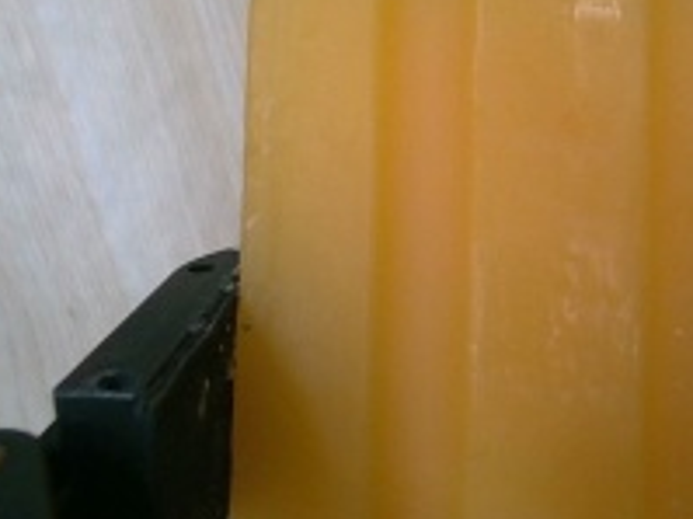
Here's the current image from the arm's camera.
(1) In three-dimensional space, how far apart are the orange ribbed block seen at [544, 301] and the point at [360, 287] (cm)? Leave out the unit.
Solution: 2.0
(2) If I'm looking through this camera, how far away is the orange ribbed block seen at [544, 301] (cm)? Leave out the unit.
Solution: 7.7
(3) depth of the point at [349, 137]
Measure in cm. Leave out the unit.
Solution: 8.2
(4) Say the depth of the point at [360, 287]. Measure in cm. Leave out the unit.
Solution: 8.2
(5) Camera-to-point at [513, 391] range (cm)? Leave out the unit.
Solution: 7.7
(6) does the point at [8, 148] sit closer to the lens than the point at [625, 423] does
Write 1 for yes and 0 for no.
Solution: 0
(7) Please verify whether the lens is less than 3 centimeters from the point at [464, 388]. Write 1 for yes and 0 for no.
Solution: 0
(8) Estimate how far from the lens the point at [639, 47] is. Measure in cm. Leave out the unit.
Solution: 7.7
